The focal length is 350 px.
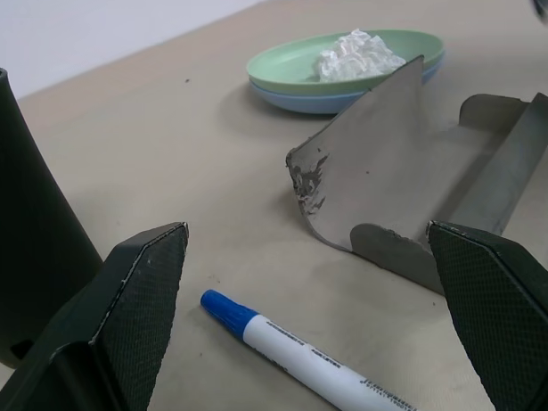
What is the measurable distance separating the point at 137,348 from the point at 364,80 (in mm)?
242

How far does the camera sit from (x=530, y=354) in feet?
0.198

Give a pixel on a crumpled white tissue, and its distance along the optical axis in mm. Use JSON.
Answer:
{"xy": [357, 52], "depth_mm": 300}

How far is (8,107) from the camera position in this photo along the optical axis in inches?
4.34

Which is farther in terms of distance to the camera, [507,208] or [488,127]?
[488,127]

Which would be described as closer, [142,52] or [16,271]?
[16,271]

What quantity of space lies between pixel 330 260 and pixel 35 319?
0.122 metres

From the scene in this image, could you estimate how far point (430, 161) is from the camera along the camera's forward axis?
0.669 feet

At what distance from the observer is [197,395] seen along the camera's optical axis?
0.416ft

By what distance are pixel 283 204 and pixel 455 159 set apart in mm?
104

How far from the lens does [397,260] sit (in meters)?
0.141

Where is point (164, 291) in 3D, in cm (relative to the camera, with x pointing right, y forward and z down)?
(-2.6, 8.2, 2.0)

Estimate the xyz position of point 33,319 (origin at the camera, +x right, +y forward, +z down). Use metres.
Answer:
(-0.089, 0.129, 0.043)

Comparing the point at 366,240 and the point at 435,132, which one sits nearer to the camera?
the point at 366,240

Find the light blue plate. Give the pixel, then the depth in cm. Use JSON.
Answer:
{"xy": [326, 99], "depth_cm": 27.1}

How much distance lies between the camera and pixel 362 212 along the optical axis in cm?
18.1

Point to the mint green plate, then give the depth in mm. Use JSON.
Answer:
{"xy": [290, 63], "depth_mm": 393}

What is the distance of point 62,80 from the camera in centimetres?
57.5

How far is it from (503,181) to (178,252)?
13.2cm

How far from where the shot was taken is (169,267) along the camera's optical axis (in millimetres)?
87
